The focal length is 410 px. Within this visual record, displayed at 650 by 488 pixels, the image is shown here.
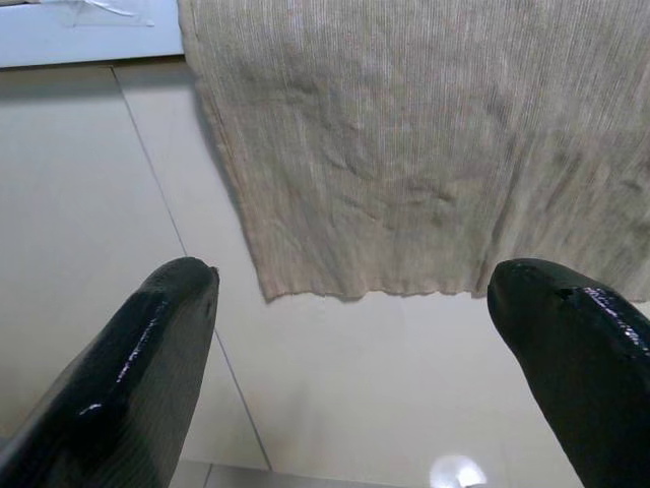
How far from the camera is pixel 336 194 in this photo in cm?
31.4

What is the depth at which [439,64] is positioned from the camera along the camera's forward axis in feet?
0.77

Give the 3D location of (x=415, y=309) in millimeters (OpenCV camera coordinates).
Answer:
(94, 72, 410)

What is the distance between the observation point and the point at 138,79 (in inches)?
11.74

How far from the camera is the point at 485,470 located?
0.63 meters

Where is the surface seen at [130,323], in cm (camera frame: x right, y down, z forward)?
(-3.2, 1.4, 6.8)

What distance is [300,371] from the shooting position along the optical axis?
0.51m

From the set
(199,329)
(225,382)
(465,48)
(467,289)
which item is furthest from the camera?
(225,382)

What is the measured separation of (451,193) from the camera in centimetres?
29.8

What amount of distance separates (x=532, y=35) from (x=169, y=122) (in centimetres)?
25.3

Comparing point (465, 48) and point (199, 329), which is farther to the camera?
point (465, 48)

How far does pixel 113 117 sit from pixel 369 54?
0.690 ft

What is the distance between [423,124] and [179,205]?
22.7cm

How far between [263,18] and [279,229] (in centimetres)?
16.5

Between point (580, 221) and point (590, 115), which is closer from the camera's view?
point (590, 115)

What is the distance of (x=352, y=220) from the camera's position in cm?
33.0

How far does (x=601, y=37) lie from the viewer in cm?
21.7

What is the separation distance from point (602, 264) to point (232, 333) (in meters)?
0.38

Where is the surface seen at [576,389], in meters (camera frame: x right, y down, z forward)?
(0.045, 0.027, 0.072)

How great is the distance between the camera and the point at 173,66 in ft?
0.94

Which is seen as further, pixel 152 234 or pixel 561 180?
pixel 152 234

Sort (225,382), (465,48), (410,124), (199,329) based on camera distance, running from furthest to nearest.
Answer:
1. (225,382)
2. (410,124)
3. (465,48)
4. (199,329)
